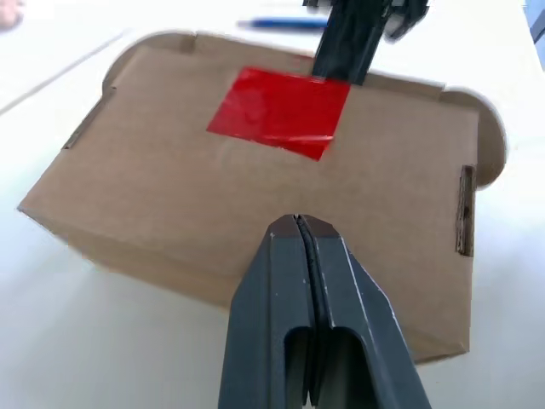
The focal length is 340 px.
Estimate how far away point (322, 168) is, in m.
0.12
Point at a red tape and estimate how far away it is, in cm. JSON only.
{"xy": [286, 111], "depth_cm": 12.9}
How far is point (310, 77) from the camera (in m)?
0.14
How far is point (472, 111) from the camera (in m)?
0.13
